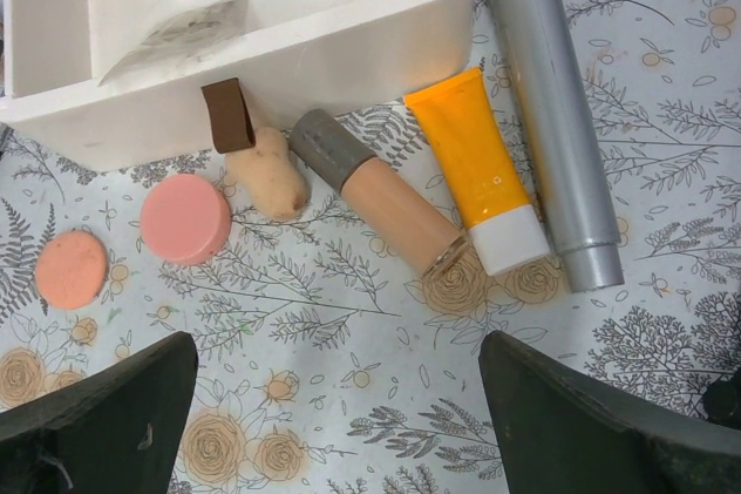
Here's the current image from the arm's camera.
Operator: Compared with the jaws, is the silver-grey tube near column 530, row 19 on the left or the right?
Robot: Right.
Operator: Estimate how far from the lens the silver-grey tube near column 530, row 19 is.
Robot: About 262 mm.
